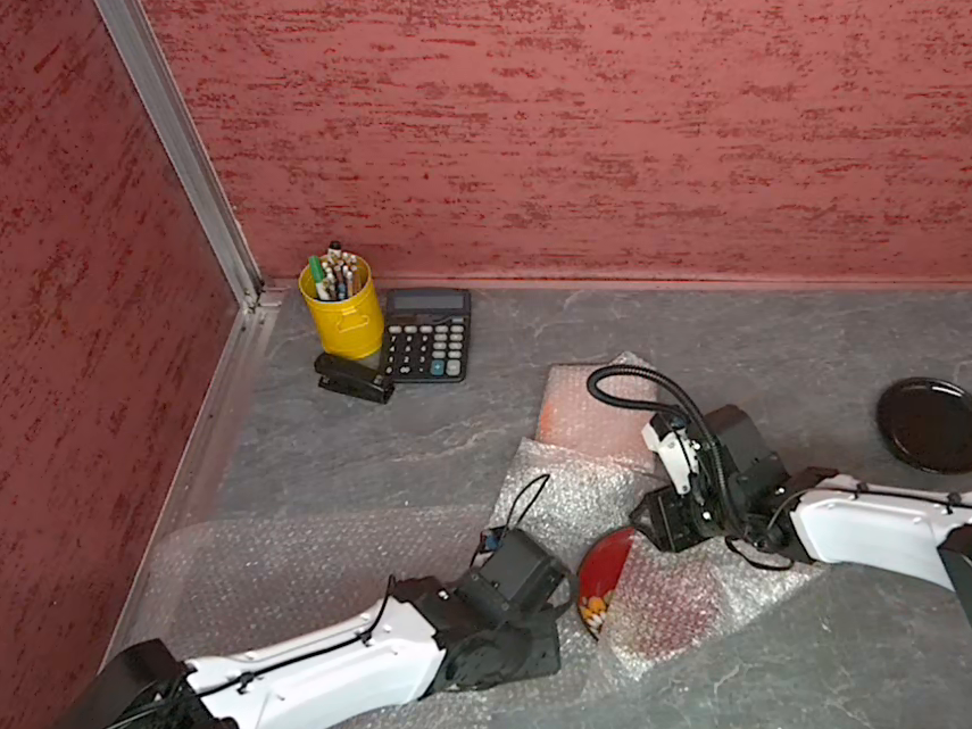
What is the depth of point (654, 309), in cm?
121.4
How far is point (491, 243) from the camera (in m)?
1.208
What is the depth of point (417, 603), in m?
0.624
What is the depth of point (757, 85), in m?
1.002
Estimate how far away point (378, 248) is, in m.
1.224
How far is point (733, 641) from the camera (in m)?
0.893
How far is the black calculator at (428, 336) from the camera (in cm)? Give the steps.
Physical size ~ 11.7 cm
Edge pixels: (385, 336), (470, 336)
Size in pixels = 470 - 385 = 85 px
Focal length ~ 820 px
Depth = focal length * physical size / size in pixels = 820 * 11.7 / 85 = 112.9 cm
